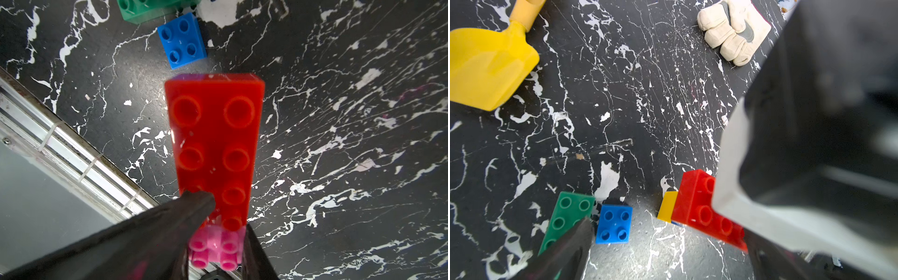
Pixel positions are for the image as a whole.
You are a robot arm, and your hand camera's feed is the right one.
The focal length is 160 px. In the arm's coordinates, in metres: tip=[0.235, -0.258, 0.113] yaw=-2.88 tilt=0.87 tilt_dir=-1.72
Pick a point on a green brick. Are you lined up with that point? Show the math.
Green brick: pixel (566, 213)
Going straight down, the gripper lands at: (632, 208)
Offset right in the picture ≈ -0.063 m
Offset up in the picture ≈ 0.000 m
Picture right, in the arm's axes = (cos(yaw), sin(yaw)) = (cos(-2.88), sin(-2.88)) = (-0.966, -0.259)
Picture up, in the arm's axes = (-sin(yaw), cos(yaw)) = (0.259, -0.966)
Move = offset right * picture right + offset up * picture up = -0.063 * (-0.966, -0.259) + 0.000 * (0.259, -0.966) = (0.061, 0.016) m
New position = tip + move = (0.235, -0.258) + (0.061, 0.016) = (0.296, -0.242) m
Length of the move = sqrt(0.061^2 + 0.016^2) = 0.063 m
Lined up (within 0.02 m)? 0.063 >= 0.02, so no
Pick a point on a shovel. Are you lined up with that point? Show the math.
Shovel: pixel (486, 65)
Going straight down, the gripper lands at: (632, 208)
Offset right in the picture ≈ -0.154 m
Offset up in the picture ≈ 0.129 m
Picture right, in the arm's axes = (cos(yaw), sin(yaw)) = (cos(-2.88), sin(-2.88)) = (-0.966, -0.259)
Picture up, in the arm's axes = (-sin(yaw), cos(yaw)) = (0.259, -0.966)
Move = offset right * picture right + offset up * picture up = -0.154 * (-0.966, -0.259) + 0.129 * (0.259, -0.966) = (0.182, -0.085) m
New position = tip + move = (0.235, -0.258) + (0.182, -0.085) = (0.417, -0.343) m
Length of the move = sqrt(0.182^2 + (-0.085)^2) = 0.201 m
Lined up (within 0.02 m)? 0.201 >= 0.02, so no
